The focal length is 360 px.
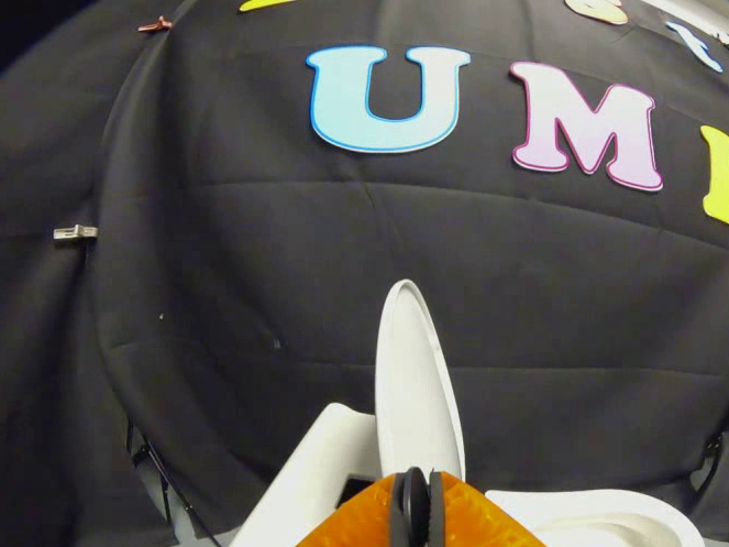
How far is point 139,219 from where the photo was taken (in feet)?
2.446

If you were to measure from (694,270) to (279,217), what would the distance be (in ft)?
3.170

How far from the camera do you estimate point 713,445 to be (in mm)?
618

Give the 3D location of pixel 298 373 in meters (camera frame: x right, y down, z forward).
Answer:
(-0.149, 0.243, 0.749)

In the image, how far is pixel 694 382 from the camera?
0.621 metres

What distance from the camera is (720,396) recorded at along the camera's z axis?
23.80 inches

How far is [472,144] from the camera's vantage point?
66.4 centimetres

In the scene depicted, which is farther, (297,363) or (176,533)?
(176,533)

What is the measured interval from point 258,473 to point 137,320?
1.847ft

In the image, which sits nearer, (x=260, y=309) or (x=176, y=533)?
(x=260, y=309)

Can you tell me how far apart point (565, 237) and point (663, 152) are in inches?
15.31

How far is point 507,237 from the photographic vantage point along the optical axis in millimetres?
673

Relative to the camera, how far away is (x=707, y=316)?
0.605 meters

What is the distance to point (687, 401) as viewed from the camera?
2.055ft

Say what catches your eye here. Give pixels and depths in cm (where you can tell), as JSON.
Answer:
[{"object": "tank", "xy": [307, 481], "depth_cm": 31.6}, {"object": "toilet lid", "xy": [417, 387]}]

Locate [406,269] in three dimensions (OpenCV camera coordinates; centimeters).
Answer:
(8.1, -1.1, 70.2)

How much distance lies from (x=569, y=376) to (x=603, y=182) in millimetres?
507

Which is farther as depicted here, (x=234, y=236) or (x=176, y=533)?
(x=176, y=533)
